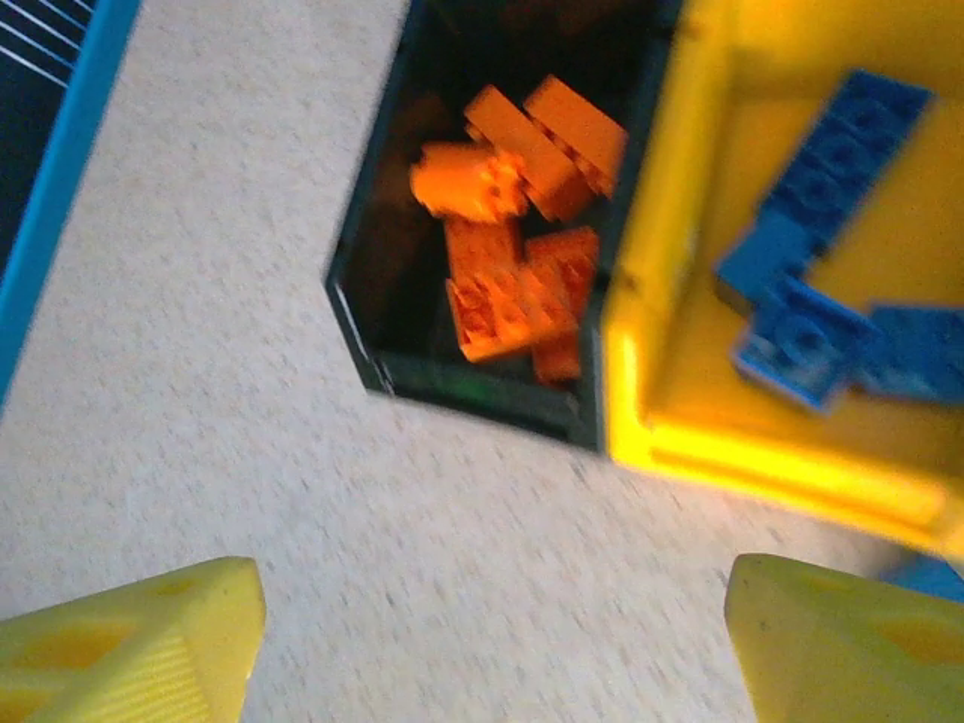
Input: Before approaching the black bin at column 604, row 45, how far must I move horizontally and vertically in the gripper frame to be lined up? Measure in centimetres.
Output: Move 4.9 centimetres right and 8.5 centimetres up.
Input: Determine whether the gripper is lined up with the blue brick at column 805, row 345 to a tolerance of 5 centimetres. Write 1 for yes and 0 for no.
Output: 0
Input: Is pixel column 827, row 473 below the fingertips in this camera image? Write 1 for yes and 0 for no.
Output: 0.
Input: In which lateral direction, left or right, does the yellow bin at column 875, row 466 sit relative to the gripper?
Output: My answer: right.
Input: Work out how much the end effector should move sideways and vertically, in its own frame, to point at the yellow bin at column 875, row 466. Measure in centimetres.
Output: It's 11.8 centimetres right and 3.4 centimetres down.
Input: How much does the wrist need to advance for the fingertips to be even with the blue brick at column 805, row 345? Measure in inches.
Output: About 4.2 inches, forward only.
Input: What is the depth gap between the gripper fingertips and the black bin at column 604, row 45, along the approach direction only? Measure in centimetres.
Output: That'd be 21.5 centimetres.
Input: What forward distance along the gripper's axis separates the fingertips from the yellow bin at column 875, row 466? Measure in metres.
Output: Roughly 0.080 metres.
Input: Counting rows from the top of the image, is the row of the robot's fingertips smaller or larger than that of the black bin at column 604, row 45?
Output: The row number is larger for the robot's fingertips.
